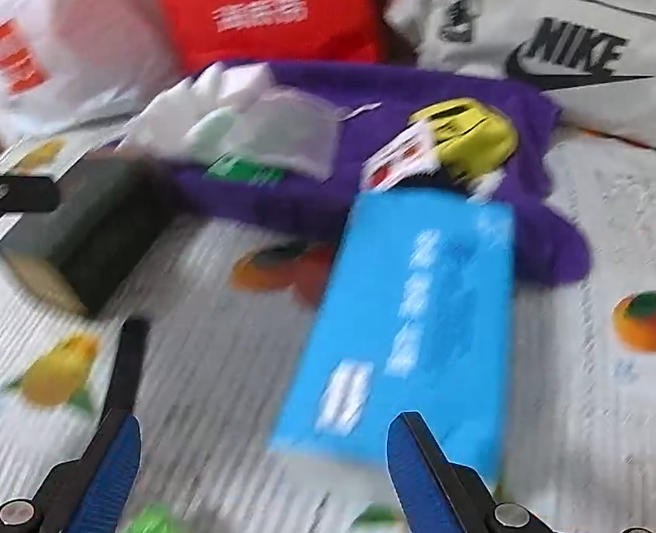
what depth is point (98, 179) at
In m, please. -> 0.308 meters
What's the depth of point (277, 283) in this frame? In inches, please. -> 11.9 inches
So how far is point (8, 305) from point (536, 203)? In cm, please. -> 39.4 centimeters
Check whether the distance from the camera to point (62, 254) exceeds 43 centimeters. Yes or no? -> no
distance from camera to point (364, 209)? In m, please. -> 0.254 meters
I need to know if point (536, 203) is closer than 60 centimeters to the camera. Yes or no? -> yes
